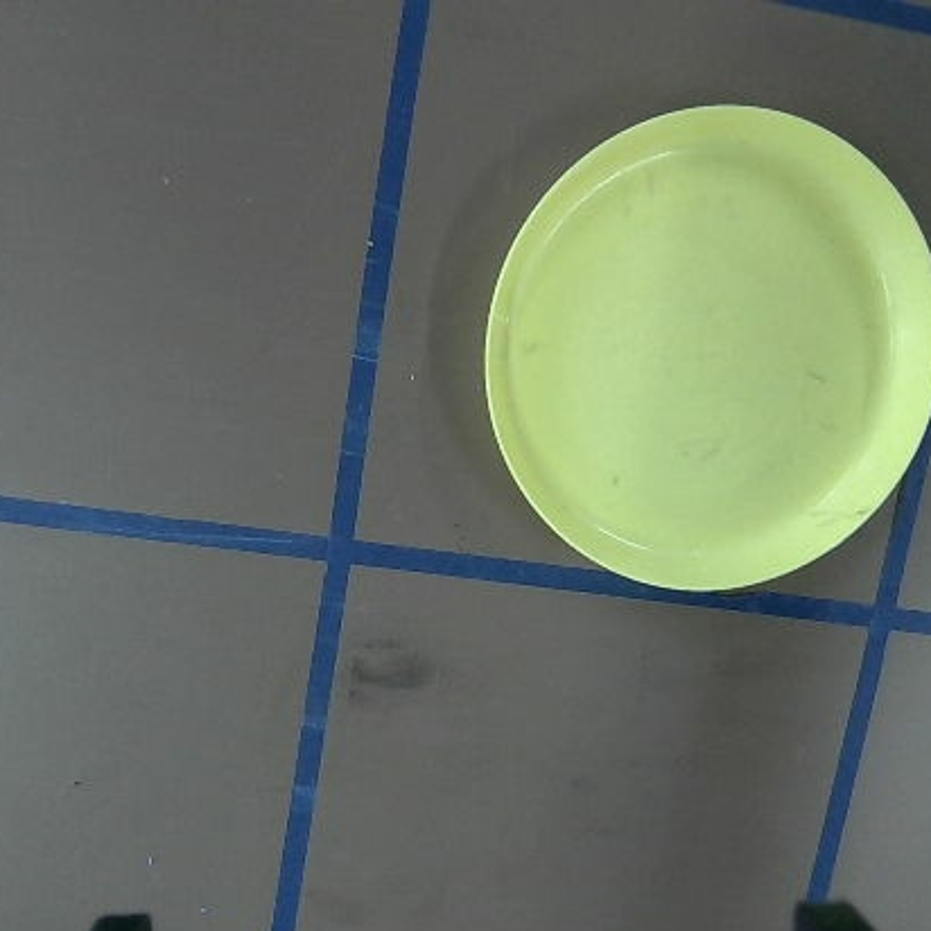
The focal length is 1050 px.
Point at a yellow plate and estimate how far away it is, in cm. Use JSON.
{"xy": [715, 326], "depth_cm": 41.7}
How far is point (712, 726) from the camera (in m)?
0.452
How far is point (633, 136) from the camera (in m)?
0.391
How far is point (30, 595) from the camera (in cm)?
41.0
